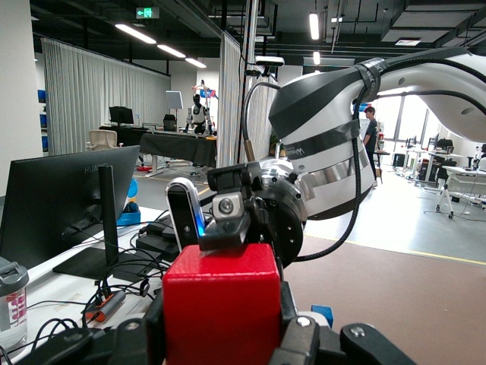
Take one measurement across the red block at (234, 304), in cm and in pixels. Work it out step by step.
Actual size ≈ 4.9 cm
Endpoints: (163, 304), (279, 304)
Size in pixels = 279 - 163 = 116 px
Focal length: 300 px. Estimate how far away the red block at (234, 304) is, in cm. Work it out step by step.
Depth = focal length * actual size / size in pixels = 300 * 4.9 / 116 = 12.7 cm
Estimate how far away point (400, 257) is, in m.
1.249
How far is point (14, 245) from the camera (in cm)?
72.6
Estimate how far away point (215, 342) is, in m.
0.124
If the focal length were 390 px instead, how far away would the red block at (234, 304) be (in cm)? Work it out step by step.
Depth = focal length * actual size / size in pixels = 390 * 4.9 / 116 = 16.5 cm
